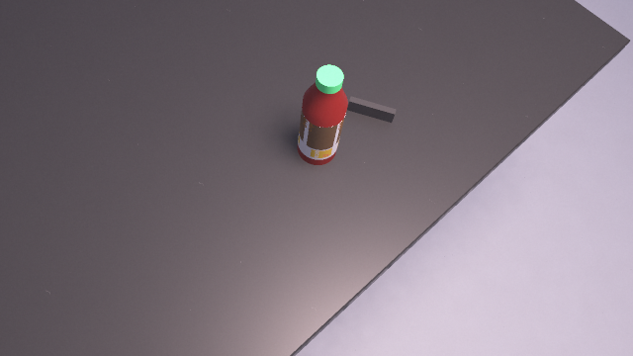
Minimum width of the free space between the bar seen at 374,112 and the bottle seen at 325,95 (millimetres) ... 51
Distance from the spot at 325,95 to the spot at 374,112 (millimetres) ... 164
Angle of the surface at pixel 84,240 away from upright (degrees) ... 90
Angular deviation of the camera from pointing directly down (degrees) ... 28
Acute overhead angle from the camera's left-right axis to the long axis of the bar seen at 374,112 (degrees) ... 16
